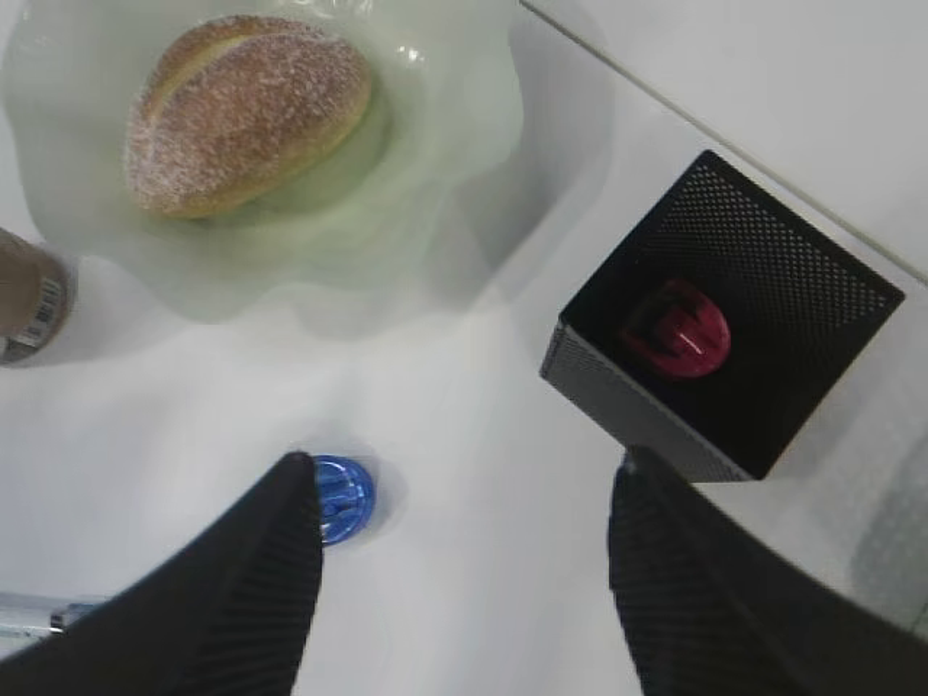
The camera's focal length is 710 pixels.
[request] Looking from the bottom of the picture upward, is the blue sharpener at 344,498 seen earlier than the red sharpener at 677,326?
Options: no | yes
[reply] yes
[request] A guess about which side of the blue sharpener at 344,498 the red sharpener at 677,326 is on turned out incorrect. Which side was guessed, right or left?
Options: right | left
[reply] left
[request] If the image's left-right axis were kept as is, which side of the red sharpener at 677,326 would the blue sharpener at 344,498 be on: left or right?
Options: left | right
[reply] left
[request] If a crop mistakenly cut the part of the holder at 795,276 out of the photo, which half was kept, left or right?
Options: left | right
[reply] left
